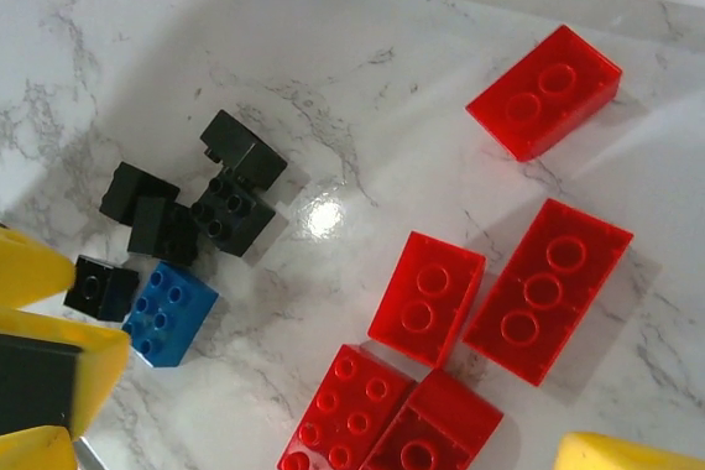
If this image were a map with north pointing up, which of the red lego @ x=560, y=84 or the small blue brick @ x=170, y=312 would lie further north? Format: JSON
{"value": "the red lego"}
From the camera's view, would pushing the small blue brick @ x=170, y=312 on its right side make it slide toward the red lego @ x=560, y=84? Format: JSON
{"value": "no"}
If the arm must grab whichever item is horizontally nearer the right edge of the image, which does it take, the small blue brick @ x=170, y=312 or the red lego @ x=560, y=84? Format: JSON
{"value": "the red lego"}
